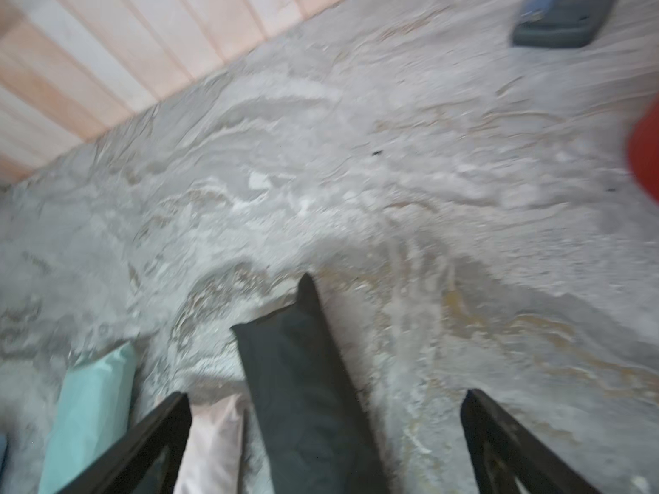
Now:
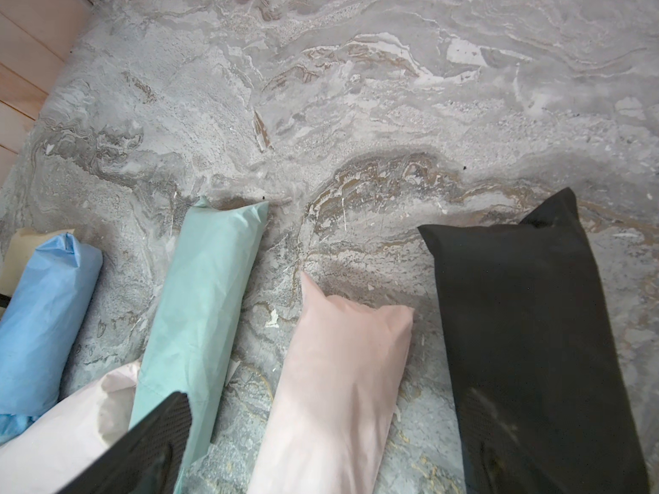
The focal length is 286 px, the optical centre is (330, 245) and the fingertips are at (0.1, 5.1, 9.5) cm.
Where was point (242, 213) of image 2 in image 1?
[105, 361]
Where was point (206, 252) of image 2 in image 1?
[75, 408]
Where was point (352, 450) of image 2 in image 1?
out of view
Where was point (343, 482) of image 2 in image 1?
out of view
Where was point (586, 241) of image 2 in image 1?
[320, 306]
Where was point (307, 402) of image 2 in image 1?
out of view
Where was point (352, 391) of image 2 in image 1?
[182, 492]
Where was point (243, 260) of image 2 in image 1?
[111, 402]
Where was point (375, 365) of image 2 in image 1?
[201, 461]
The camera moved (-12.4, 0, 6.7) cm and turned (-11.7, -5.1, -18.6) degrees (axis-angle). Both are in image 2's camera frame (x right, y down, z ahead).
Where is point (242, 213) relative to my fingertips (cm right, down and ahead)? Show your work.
In image 1: (105, 361)
Lens distortion: small
Without the rotation = (105, 361) rotated by (11.7, 5.1, 18.6) degrees = (136, 228)
Shift in x = 136 - 242 = -106 px
Pixels from centre = 136 - 330 = -194 px
Depth = (focal length * move right - pixels from centre * move ahead) / shift = (286 * (-12.4) - (-194) * 6.7) / (-106) = (-3546.4 - (-1299.8)) / (-106) = -2246.6 / (-106) = 21.2 cm
Right of the camera ≈ -6.5 cm
Down from the camera ≈ -2.2 cm
Offset = (right, down, depth) - fingertips = (-6.5, -2.2, 21.2) - (0.1, 5.1, 9.5) = (-6.6, -7.3, 11.7) cm
Between the fingers? no
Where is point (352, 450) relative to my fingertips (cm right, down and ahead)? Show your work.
In image 1: out of view, so can't triangulate
Estimated depth ≈ 14.7 cm
Right of the camera ≈ 1.2 cm
Down from the camera ≈ 9.8 cm
Offset = (right, down, depth) - fingertips = (1.2, 9.8, 14.7) - (0.1, 5.1, 9.5) = (1.1, 4.7, 5.2) cm
Between the fingers? no
